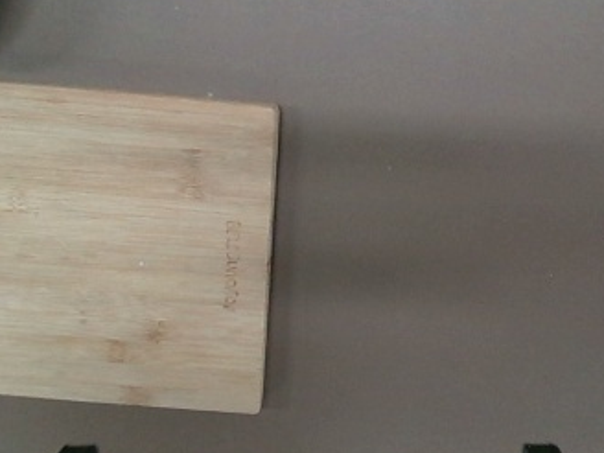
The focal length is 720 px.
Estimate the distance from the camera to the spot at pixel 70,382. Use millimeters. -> 558
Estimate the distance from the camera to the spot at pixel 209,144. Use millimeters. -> 496
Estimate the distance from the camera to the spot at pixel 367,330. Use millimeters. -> 546
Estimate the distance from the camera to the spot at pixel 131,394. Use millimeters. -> 558
